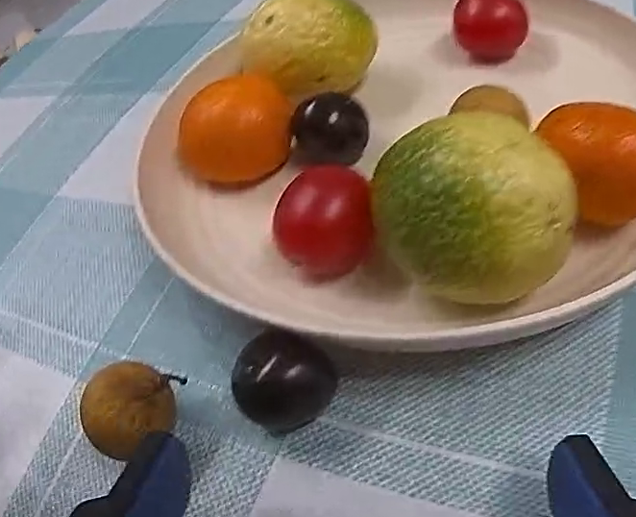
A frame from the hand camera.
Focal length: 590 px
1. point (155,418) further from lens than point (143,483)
yes
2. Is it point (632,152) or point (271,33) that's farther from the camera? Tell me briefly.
Point (271,33) is the more distant one.
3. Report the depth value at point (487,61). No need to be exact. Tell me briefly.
Its depth is about 24 centimeters.
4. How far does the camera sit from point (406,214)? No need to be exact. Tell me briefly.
14 centimeters.
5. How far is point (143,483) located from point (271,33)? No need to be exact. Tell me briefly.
18 centimeters or so.
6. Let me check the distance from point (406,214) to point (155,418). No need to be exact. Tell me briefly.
roughly 8 centimeters
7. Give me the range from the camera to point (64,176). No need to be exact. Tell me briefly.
27 centimeters, roughly.
